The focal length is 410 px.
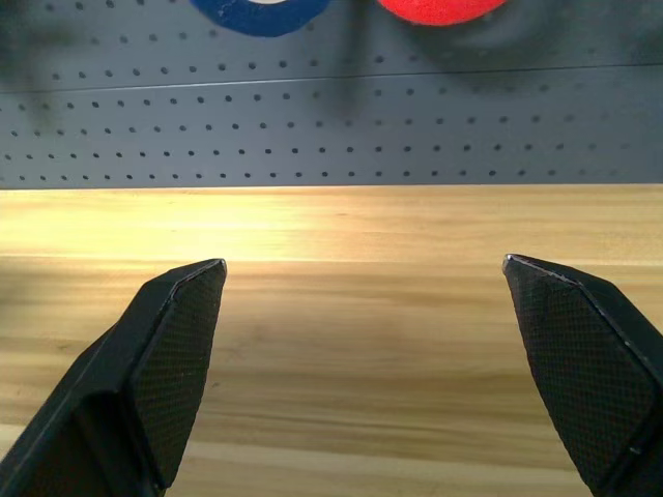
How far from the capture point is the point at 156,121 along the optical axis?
354 mm

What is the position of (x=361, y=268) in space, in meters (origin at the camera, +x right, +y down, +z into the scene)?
(0.024, 0.014, 0.278)

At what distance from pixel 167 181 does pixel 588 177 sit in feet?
1.24

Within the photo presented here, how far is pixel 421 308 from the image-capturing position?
9.45 inches

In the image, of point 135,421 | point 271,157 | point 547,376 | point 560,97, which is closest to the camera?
point 135,421

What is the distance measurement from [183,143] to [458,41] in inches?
9.47

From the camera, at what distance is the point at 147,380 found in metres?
0.06

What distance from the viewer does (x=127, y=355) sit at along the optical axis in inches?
2.41

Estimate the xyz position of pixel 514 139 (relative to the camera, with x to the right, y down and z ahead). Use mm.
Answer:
(152, -88, 327)

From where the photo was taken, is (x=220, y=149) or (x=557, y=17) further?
(x=220, y=149)

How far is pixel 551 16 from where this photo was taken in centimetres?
26.6

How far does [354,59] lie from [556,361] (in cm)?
27.4

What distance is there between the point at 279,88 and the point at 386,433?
261 mm

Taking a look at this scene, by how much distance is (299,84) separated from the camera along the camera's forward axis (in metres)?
0.32

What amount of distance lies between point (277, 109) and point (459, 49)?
0.477 feet

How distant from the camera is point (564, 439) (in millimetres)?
77

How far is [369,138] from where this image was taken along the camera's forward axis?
343 millimetres

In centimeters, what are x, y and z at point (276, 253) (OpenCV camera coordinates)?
(-3.7, 0.3, 30.3)

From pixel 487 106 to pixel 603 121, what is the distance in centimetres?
9.0

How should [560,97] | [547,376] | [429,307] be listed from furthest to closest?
[560,97] > [429,307] > [547,376]

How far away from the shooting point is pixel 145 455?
6.3cm

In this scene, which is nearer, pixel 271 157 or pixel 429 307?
pixel 429 307

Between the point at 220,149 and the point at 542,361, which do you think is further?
the point at 220,149
